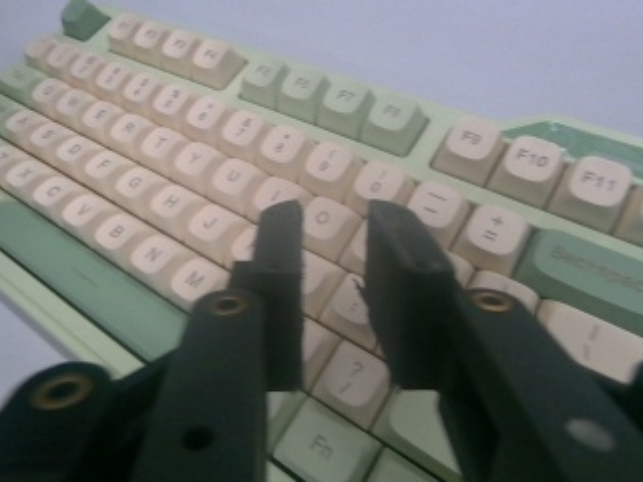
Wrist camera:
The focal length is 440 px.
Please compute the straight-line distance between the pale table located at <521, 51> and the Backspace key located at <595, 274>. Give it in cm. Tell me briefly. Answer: Around 14.8 cm.
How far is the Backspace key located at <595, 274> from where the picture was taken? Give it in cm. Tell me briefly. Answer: 11.7 cm or so.
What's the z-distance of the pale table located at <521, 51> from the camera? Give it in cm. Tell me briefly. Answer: Roughly 22.0 cm from the viewpoint.
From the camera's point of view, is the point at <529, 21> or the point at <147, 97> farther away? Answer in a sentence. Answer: The point at <529, 21> is the more distant one.
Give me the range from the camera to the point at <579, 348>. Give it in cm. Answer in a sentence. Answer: It's roughly 11.1 cm from the lens.
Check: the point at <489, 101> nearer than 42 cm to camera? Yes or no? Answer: yes
